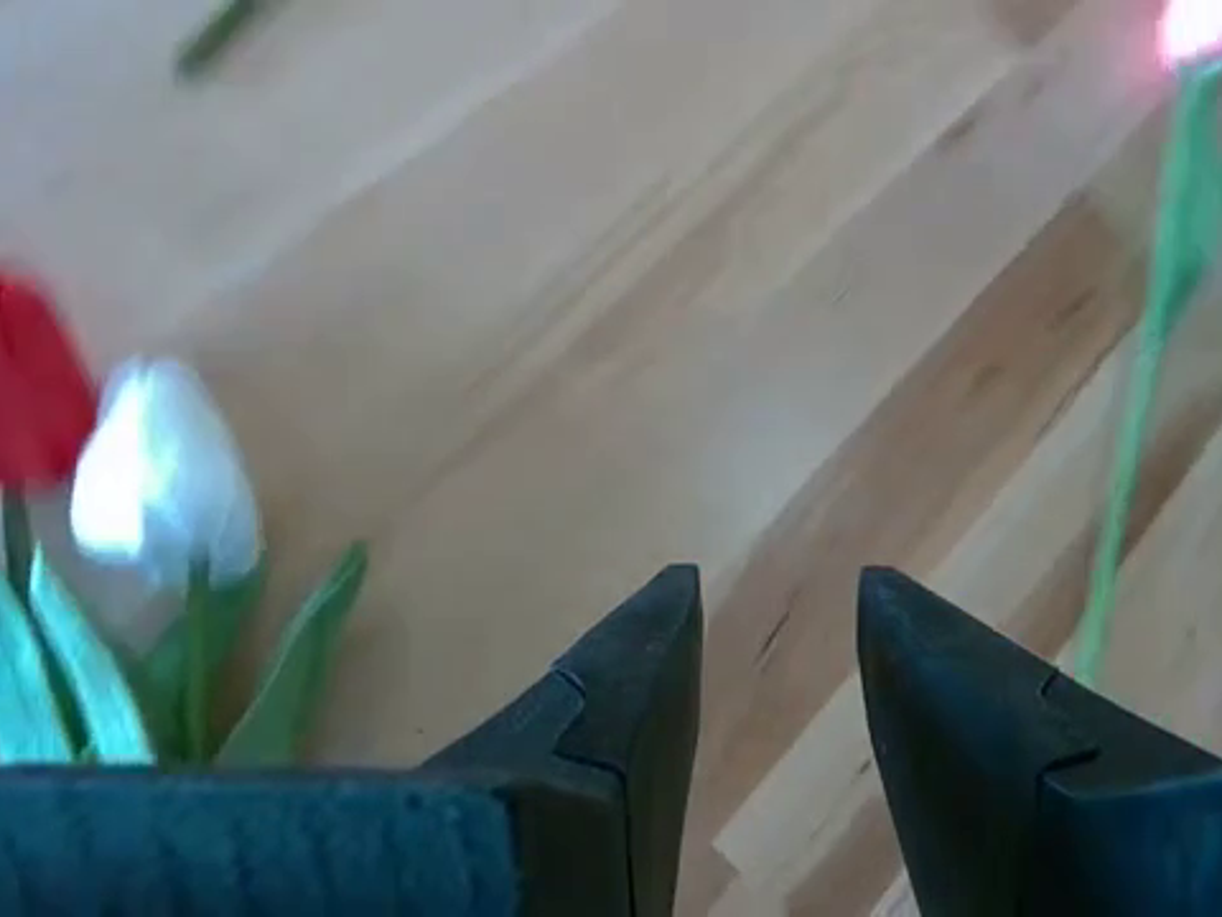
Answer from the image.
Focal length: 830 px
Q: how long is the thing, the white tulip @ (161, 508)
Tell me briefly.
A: That's around 43 mm.
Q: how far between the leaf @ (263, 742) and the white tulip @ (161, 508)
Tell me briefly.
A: Approximately 53 mm.
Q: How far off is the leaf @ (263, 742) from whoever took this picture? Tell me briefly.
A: I'd say 169 mm.
